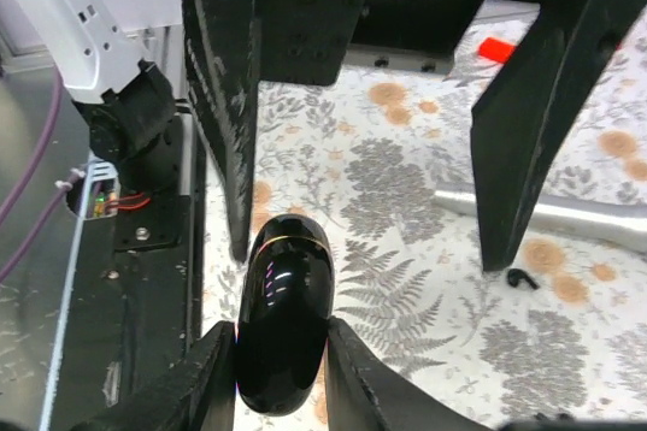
The distance from the camera to the earbud @ (290, 270) is 13 centimetres.
The span of the earbud @ (290, 270) from edge to edge is 2 centimetres.
Along its longest axis, the earbud @ (290, 270) measures 5 centimetres.
